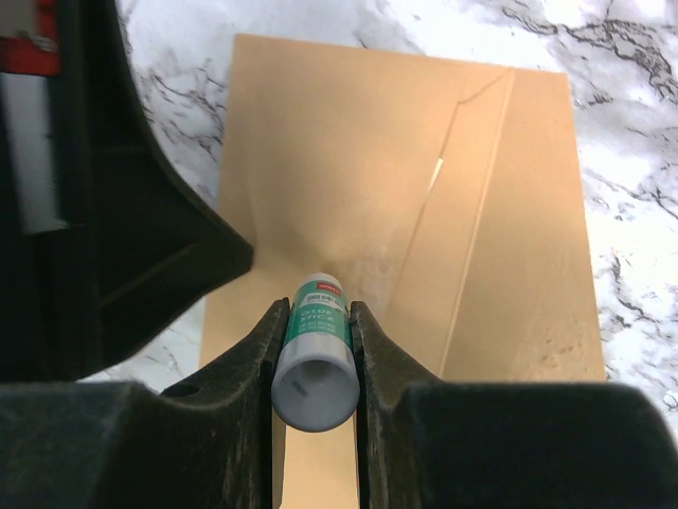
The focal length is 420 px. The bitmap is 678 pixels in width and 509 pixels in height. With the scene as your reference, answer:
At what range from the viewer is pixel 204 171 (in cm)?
18.3

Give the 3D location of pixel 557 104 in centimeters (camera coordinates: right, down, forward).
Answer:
(8.0, -5.7, 15.3)

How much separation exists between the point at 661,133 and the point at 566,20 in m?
0.053

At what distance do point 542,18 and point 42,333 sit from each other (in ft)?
0.601

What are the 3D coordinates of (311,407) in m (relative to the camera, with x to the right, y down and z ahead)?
(-0.007, 0.034, 0.094)

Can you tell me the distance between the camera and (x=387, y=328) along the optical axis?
0.589ft

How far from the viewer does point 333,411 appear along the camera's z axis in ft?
0.308

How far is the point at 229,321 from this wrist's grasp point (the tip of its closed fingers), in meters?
0.066

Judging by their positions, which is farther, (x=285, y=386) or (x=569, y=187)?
(x=569, y=187)

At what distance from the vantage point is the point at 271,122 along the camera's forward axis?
172mm

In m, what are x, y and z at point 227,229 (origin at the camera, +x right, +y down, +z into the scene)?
(-0.043, -0.011, 0.156)

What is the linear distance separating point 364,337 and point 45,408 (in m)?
0.080

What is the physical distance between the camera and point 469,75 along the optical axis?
0.156 m

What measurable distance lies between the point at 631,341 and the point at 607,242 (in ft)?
0.138

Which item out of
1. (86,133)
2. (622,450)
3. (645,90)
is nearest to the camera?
(622,450)

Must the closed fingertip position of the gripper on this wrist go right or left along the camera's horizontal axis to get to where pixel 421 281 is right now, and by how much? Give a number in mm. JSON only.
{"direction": "right", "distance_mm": 39}

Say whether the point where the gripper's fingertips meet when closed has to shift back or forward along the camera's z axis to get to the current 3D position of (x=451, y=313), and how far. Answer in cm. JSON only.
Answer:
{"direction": "forward", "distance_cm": 2.4}

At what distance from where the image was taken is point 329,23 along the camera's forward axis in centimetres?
16.2

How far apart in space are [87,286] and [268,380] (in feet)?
0.161

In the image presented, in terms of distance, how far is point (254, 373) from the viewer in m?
0.085

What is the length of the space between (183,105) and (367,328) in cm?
13.1

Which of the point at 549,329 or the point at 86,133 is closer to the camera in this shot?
the point at 86,133

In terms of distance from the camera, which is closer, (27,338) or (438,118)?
(27,338)

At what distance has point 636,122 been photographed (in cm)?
15.0

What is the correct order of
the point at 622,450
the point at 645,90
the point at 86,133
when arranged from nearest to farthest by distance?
1. the point at 622,450
2. the point at 86,133
3. the point at 645,90

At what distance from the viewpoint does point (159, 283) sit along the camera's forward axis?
0.135 metres

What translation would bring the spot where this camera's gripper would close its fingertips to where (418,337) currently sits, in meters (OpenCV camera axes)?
(0.039, 0.015, 0.029)
